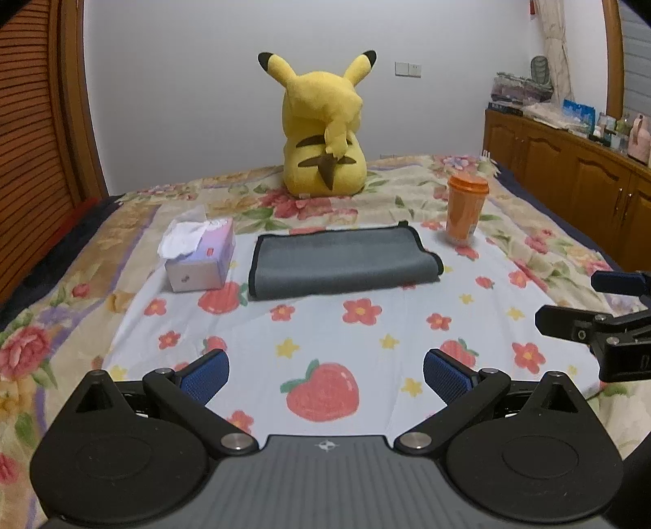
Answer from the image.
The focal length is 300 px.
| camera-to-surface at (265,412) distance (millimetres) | 285 |
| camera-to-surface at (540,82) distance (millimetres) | 1338 |
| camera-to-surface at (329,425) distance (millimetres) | 273 |
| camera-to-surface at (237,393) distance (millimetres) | 302 |
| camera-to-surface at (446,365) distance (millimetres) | 117 |
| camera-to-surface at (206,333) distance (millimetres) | 374 |
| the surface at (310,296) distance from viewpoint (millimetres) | 439 |
